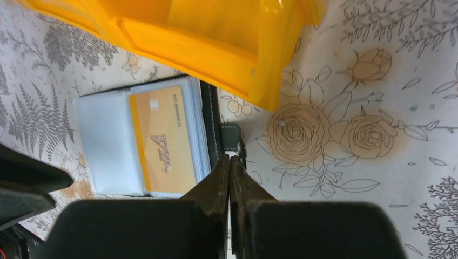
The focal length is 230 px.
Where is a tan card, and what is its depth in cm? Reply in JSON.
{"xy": [156, 105], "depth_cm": 18.7}
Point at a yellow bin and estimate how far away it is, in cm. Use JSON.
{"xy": [201, 48], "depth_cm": 12.5}
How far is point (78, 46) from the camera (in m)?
0.237
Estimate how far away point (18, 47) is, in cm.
28.6
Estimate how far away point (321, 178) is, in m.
0.152
